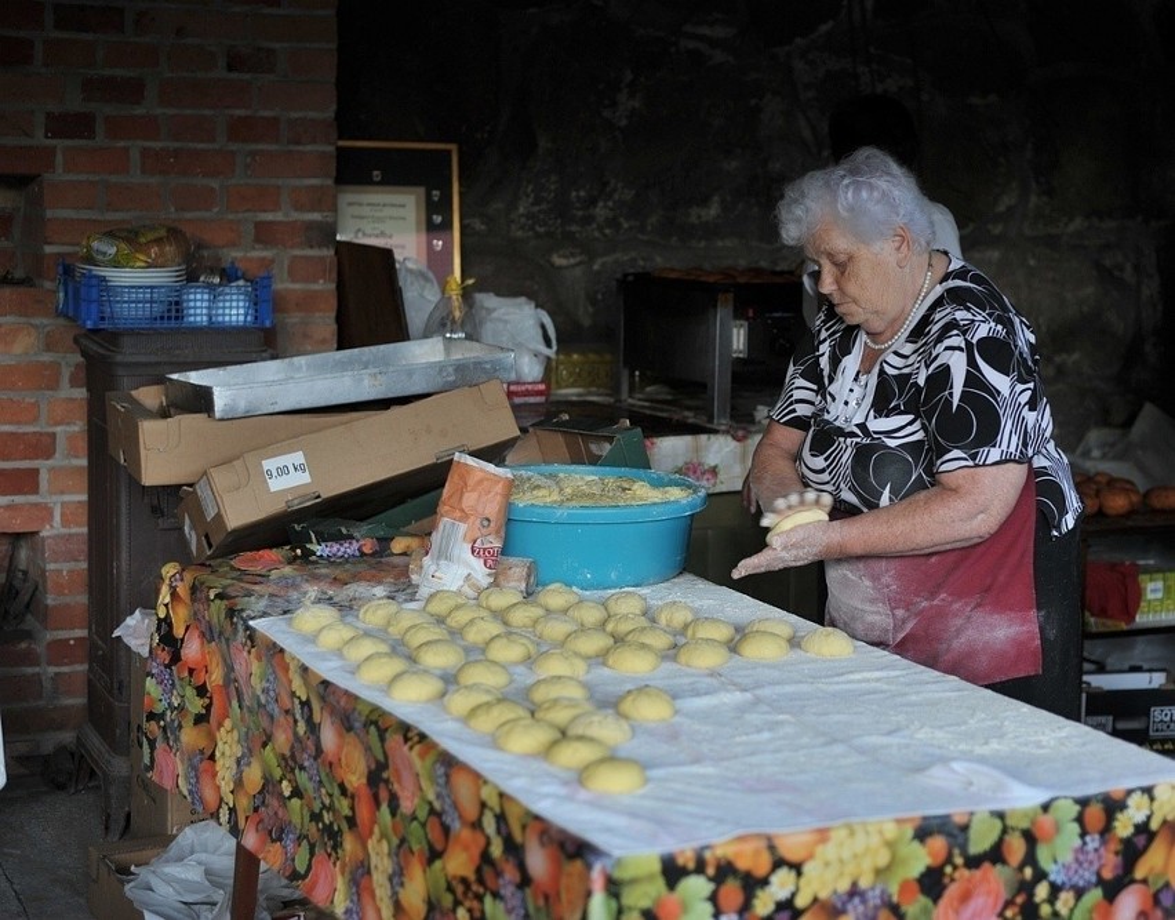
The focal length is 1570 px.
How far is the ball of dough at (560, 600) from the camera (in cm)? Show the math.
Edge pixels: (535, 598), (580, 598)
Real size ≈ 7.8 cm
Size in pixels = 580 − 535 = 45 px
Distance from the camera = focal length × real size / size in pixels = 1570 × 7.8 / 45 = 272.1 cm
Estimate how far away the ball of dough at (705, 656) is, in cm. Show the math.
Edge pixels: (677, 652), (729, 656)
Real size ≈ 8.0 cm
Size in pixels = √((729 − 677)² + (656 − 652)²) = 52 px
Distance from the camera = focal length × real size / size in pixels = 1570 × 8.0 / 52 = 241.5 cm
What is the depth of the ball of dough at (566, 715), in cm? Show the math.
Edge pixels: (533, 714), (595, 708)
Real size ≈ 8.2 cm
Size in pixels = √((595 − 533)² + (714 − 708)²) = 62 px
Distance from the camera = focal length × real size / size in pixels = 1570 × 8.2 / 62 = 207.6 cm
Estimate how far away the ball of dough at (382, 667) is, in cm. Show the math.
Edge pixels: (356, 667), (409, 667)
Real size ≈ 7.7 cm
Size in pixels = 409 − 356 = 53 px
Distance from the camera = focal length × real size / size in pixels = 1570 × 7.7 / 53 = 228.1 cm
